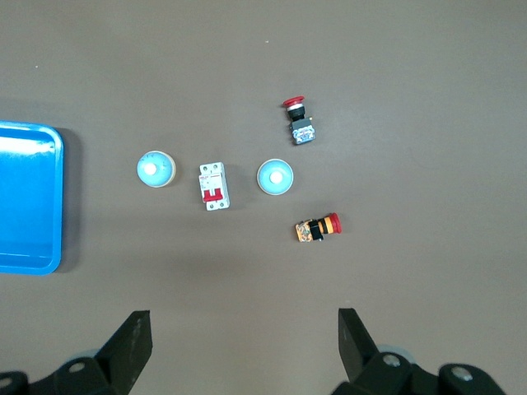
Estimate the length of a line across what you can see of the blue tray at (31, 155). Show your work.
Actual size ≈ 26.2 cm
Edges: (31, 123), (31, 274)
Apparent size = 274 - 123 = 151 px
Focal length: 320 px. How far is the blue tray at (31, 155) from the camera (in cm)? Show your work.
Distance from the camera = focal length × actual size / apparent size = 320 × 26.2 / 151 = 55.5 cm
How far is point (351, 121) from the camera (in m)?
0.57
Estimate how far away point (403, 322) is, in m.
0.60
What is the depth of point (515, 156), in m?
0.57
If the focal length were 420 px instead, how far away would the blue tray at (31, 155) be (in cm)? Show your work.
Distance from the camera = focal length × actual size / apparent size = 420 × 26.2 / 151 = 72.9 cm
